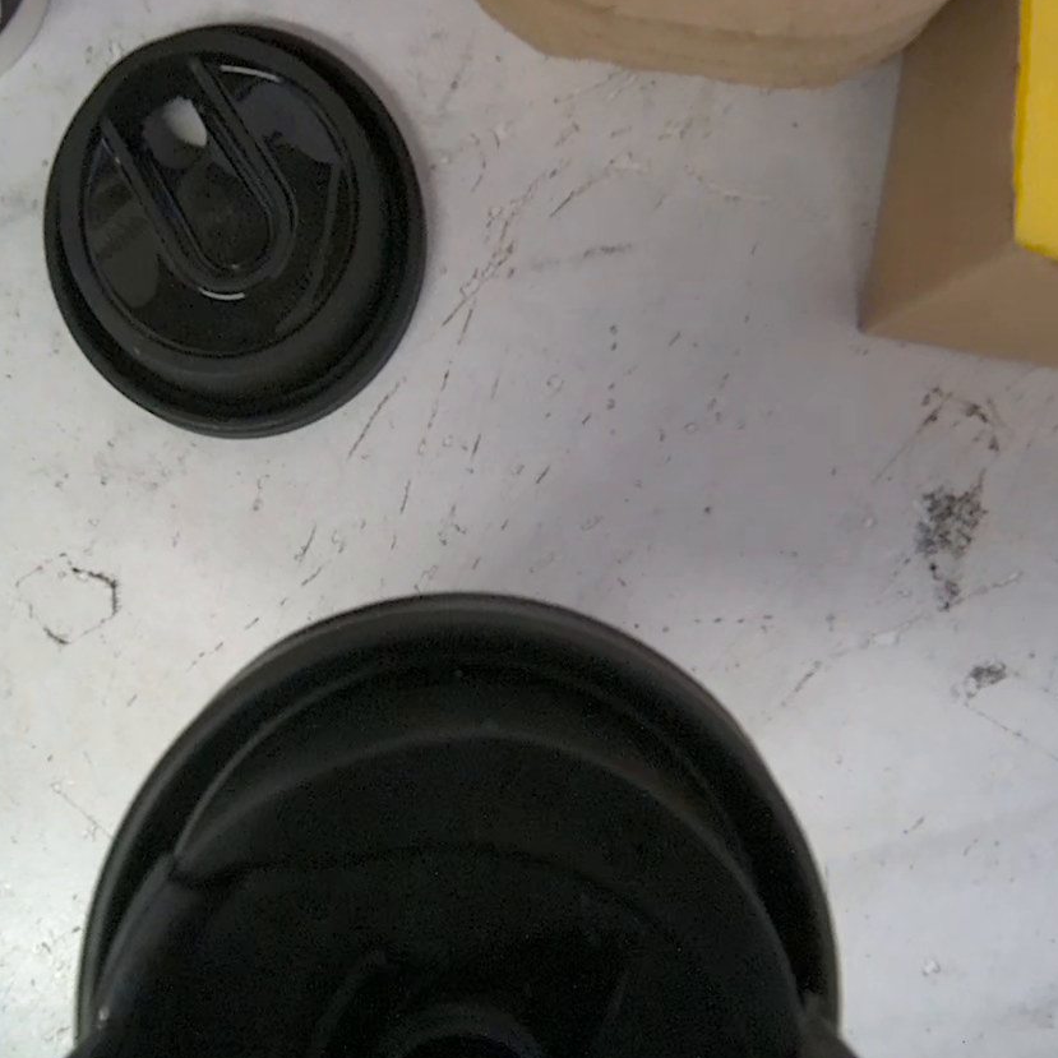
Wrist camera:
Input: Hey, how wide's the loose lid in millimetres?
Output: My estimate is 84 mm.
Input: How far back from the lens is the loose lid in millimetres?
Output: 192 mm from the camera.
